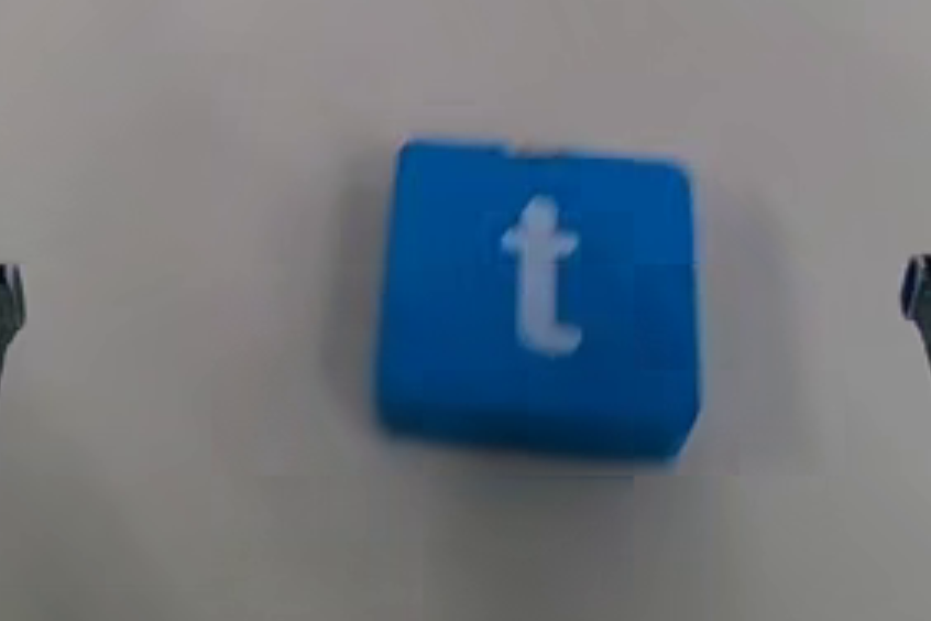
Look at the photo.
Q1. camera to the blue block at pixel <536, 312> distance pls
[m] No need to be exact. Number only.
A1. 0.13

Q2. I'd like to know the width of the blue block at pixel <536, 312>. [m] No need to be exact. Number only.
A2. 0.03

